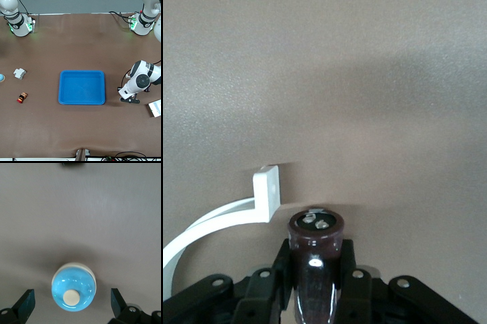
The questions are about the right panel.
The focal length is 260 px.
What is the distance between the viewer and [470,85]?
0.138 meters

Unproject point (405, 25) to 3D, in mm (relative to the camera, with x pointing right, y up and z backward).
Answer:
(41, 70, -132)

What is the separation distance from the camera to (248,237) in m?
0.164

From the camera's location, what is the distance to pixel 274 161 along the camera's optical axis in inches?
5.97

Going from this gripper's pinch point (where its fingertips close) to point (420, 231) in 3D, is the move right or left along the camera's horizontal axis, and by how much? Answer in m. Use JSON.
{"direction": "right", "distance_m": 0.065}

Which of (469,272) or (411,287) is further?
(469,272)

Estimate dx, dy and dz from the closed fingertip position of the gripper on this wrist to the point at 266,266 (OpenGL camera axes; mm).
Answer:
(-33, -3, -5)

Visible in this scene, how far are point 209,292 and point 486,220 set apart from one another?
0.512 ft

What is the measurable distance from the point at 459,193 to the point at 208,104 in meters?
0.153

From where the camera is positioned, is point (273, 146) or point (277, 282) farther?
point (273, 146)

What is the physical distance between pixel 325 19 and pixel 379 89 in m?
0.045

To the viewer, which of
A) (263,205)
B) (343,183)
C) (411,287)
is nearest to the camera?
(411,287)

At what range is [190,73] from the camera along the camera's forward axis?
142 millimetres

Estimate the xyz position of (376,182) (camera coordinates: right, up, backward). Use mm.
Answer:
(30, -12, -153)

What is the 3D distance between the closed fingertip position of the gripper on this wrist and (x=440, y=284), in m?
0.084

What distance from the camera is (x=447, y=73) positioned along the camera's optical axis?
0.137 meters

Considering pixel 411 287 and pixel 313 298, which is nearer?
pixel 411 287

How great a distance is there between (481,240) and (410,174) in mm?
65

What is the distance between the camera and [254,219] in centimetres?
13.3

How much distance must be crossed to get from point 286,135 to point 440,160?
0.295 ft

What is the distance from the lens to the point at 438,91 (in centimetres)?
13.9

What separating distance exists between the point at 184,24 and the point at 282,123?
0.069m

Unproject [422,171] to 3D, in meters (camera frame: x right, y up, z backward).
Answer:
(0.057, -0.005, -0.151)

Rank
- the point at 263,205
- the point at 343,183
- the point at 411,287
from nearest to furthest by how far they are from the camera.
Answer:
the point at 411,287, the point at 263,205, the point at 343,183

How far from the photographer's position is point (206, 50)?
138mm

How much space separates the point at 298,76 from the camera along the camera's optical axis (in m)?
0.140
